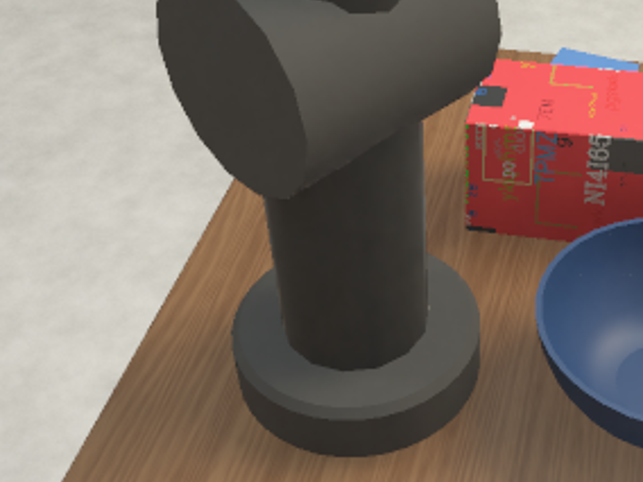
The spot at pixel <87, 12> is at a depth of two hundred eighteen centimetres.
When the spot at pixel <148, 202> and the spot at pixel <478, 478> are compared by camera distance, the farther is the spot at pixel <148, 202>.
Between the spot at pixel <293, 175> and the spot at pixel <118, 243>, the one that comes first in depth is the spot at pixel <293, 175>.
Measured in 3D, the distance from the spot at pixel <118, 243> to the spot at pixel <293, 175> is one hundred twenty-seven centimetres.
